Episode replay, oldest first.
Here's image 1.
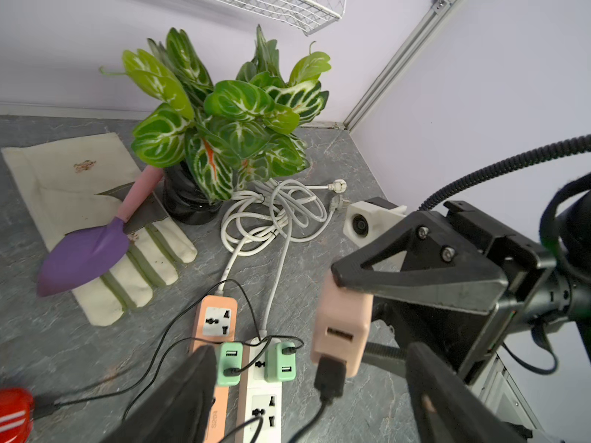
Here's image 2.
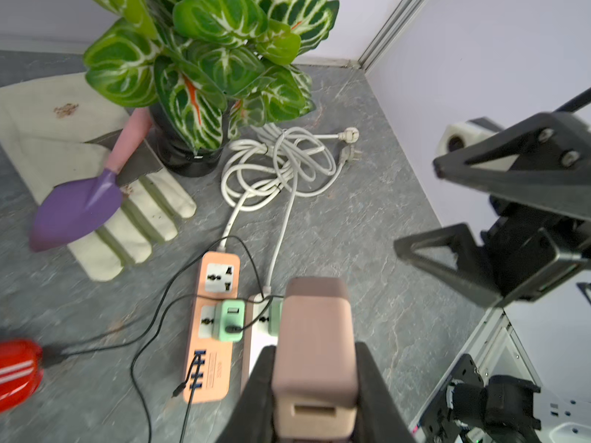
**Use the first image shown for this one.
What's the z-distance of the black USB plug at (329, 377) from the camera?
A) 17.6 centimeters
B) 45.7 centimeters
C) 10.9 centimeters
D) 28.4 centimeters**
C

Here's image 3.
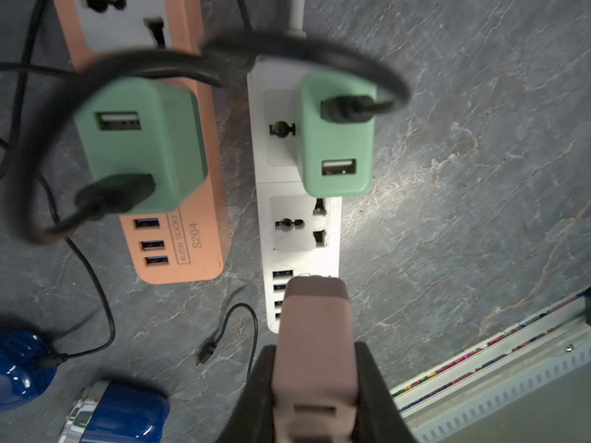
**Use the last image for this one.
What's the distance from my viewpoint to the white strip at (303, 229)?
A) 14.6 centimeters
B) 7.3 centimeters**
A

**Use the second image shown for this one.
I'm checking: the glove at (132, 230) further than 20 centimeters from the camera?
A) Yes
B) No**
A

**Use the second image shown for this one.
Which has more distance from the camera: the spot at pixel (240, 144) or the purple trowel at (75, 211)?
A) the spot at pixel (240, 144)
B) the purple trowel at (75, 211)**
A

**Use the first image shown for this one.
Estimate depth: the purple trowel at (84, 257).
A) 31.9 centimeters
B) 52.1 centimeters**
A

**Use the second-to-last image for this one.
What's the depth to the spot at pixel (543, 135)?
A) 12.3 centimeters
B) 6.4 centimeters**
A

